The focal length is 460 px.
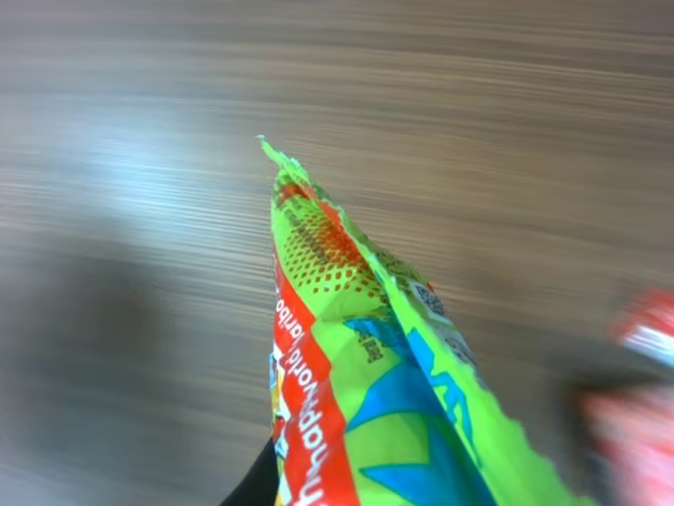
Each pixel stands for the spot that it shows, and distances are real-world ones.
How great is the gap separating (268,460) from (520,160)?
240 millimetres

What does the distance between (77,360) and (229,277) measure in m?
0.104

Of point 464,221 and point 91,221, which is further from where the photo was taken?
point 91,221

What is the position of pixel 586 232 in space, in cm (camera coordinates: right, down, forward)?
(13.9, -1.1, 24.8)

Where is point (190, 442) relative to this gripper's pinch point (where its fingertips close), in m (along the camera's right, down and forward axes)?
(-0.085, 0.072, 0.163)

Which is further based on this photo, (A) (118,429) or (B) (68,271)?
(B) (68,271)

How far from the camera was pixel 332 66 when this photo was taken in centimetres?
28.6

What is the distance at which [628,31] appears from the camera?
10.41 inches

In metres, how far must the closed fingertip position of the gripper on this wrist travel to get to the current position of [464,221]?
0.185

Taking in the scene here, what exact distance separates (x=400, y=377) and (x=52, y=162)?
0.313 m

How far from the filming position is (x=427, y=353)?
0.067m

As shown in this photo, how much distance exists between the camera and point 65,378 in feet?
0.898

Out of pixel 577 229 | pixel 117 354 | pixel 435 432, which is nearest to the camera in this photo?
pixel 435 432

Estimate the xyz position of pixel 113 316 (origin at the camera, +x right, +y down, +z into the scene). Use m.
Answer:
(-0.134, 0.038, 0.276)

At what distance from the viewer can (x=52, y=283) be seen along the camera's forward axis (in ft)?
0.936

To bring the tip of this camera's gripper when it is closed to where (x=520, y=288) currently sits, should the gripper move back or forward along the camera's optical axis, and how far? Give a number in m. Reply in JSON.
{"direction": "forward", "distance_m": 0.153}

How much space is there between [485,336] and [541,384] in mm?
38

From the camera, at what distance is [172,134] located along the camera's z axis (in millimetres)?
292

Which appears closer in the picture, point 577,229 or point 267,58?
point 577,229

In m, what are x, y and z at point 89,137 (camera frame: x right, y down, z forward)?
(-0.162, -0.076, 0.300)

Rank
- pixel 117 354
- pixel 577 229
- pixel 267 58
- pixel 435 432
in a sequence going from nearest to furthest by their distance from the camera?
pixel 435 432 < pixel 577 229 < pixel 117 354 < pixel 267 58

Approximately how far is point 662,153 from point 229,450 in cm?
29.4

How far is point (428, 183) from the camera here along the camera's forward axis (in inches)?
10.43

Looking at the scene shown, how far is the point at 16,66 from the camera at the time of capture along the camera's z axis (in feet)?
1.042

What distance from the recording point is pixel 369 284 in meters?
0.089

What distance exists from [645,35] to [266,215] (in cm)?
25.0

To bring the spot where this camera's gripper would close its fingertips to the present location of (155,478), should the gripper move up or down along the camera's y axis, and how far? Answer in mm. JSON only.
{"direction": "down", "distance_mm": 92}
